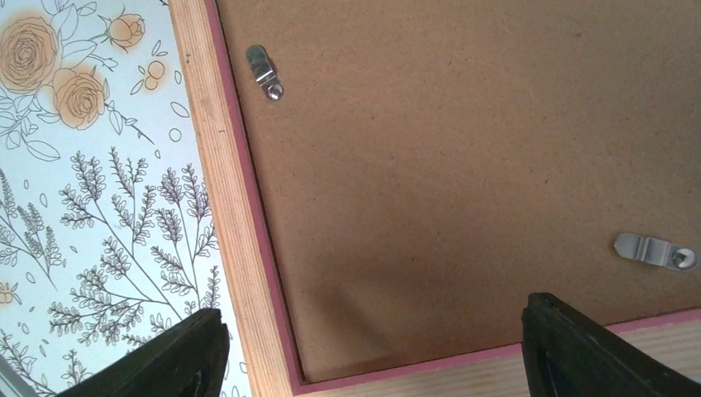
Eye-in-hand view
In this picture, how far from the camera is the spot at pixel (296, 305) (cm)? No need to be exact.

13 centimeters.

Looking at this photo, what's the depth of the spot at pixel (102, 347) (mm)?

157 millimeters.

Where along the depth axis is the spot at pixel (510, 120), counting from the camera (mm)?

124 millimeters.

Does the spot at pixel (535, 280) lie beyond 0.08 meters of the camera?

Yes.

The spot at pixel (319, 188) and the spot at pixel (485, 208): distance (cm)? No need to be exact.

6 centimeters.

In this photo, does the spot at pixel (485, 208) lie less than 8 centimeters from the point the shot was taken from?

No.

